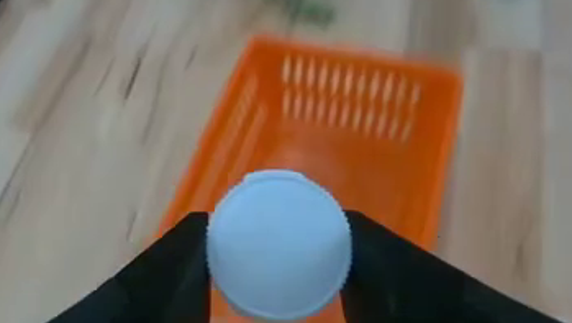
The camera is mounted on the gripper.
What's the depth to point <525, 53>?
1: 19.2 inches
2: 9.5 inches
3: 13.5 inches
3
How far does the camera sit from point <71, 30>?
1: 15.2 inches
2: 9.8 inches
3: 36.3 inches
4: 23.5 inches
1
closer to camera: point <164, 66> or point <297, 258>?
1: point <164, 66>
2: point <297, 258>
2
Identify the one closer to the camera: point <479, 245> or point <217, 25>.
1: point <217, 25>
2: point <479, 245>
2
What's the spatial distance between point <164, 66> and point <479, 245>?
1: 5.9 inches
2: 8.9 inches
2
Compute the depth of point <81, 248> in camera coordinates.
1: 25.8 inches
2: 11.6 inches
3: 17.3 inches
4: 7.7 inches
2
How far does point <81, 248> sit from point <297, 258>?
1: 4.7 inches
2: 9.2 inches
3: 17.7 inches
2
